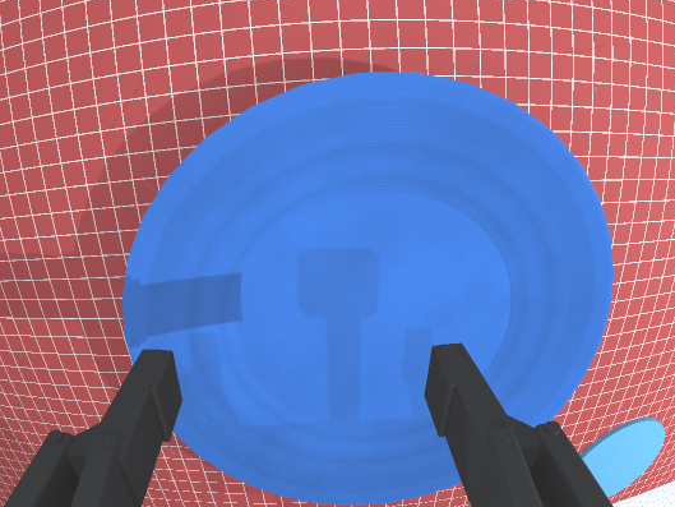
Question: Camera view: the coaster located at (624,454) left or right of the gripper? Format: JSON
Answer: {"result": "right"}

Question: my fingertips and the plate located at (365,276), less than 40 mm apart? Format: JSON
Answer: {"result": false}

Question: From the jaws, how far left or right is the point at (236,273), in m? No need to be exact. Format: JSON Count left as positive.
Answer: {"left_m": 0.03}

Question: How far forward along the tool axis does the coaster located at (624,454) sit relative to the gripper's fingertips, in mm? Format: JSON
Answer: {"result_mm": 57}

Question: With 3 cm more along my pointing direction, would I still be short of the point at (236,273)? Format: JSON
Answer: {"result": true}

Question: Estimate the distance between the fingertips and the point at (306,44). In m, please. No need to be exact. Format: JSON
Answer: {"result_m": 0.13}

